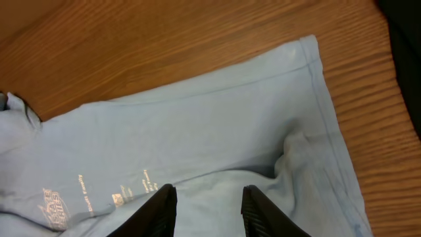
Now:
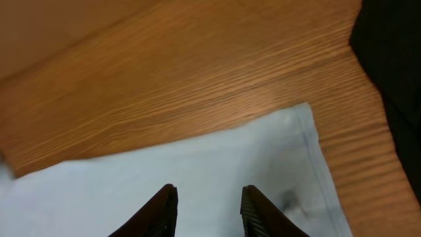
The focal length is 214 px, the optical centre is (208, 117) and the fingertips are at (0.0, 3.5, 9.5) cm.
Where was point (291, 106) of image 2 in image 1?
[298, 39]
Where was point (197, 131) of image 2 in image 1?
[208, 69]
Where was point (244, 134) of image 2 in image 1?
[252, 69]
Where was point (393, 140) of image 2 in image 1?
[395, 68]
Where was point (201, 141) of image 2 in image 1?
[213, 78]
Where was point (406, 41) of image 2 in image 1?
out of view
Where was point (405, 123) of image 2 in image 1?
[408, 50]
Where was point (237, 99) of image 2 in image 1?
[246, 36]
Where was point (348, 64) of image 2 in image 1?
out of view
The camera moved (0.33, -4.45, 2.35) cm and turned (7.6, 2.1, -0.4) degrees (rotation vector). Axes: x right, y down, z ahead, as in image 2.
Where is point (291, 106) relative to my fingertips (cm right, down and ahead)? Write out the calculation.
Same point in image 1: (298, 39)
Lens distortion: small
With the camera's turn undone = (298, 39) rotated by (-7.6, -2.1, 0.4) degrees = (286, 71)
Shift in y = 71 - 106 = -35 px
Pixels from centre = 71 - 117 = -46 px
Depth = (focal length * move down - pixels from centre * move ahead) / shift = (214 * (-4.45) - (-46) * 2.35) / (-35) = (-952.3 - (-108.1)) / (-35) = -844.2 / (-35) = 24.1 cm
Right of the camera = (x - centre x) * depth / focal length = (291 - 208) * 24.1 / 214 = 9.3 cm
Down from the camera = (y - centre y) * depth / focal length = (106 - 117) * 24.1 / 214 = -1.2 cm
From the fingertips = (right, down, depth) - fingertips = (9.3, -1.2, 24.1) - (0.0, 3.5, 9.5) = (9.3, -4.7, 14.6) cm
Between the fingers? no
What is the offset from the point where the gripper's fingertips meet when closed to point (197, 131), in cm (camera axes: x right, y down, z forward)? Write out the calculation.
Same point in image 1: (208, 69)
Lens distortion: small
With the camera's turn undone = (208, 69) rotated by (-7.6, -2.1, 0.4) degrees = (200, 98)
Shift in y = 98 - 131 = -33 px
Pixels from centre = 98 - 117 = -19 px
Depth = (focal length * move down - pixels from centre * move ahead) / shift = (214 * (-4.45) - (-19) * 2.35) / (-33) = (-952.3 - (-44.65)) / (-33) = -907.65 / (-33) = 27.5 cm
Right of the camera = (x - centre x) * depth / focal length = (197 - 208) * 27.5 / 214 = -1.4 cm
Down from the camera = (y - centre y) * depth / focal length = (131 - 117) * 27.5 / 214 = 1.8 cm
From the fingertips = (right, down, depth) - fingertips = (-1.4, 1.8, 27.5) - (0.0, 3.5, 9.5) = (-1.4, -1.7, 18.0) cm
Between the fingers? no
